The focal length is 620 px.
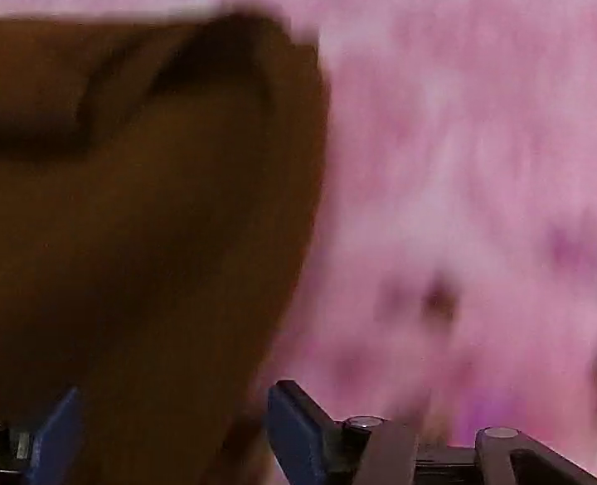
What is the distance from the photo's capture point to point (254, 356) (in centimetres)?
21.4

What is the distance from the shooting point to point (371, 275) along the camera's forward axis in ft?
0.929

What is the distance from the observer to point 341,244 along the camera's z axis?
0.974 feet

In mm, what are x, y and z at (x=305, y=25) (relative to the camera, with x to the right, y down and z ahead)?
(9, -160, 441)

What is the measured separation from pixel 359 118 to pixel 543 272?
5.72 inches

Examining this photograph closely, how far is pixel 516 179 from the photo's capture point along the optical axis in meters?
0.315

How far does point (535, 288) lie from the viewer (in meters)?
0.269

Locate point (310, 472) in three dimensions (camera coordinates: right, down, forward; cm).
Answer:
(0.3, 3.8, 9.8)

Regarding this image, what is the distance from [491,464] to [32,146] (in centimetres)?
28.3

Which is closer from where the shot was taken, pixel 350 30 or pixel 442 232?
pixel 442 232

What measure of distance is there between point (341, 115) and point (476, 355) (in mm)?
174

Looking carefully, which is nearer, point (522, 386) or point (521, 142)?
point (522, 386)

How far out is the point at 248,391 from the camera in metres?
0.210

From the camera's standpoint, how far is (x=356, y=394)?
244 millimetres

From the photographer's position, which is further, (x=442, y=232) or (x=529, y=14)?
(x=529, y=14)

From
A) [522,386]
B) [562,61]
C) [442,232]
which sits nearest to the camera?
[522,386]

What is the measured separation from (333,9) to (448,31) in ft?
0.300

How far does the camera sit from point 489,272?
27.7cm

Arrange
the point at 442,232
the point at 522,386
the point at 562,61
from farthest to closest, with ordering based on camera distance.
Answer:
the point at 562,61
the point at 442,232
the point at 522,386

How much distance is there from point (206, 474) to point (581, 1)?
1.463 feet

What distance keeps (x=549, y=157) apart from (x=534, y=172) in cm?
1.7

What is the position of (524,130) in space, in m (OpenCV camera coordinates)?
(0.134, -0.064, 0.341)

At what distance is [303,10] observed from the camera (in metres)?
0.455
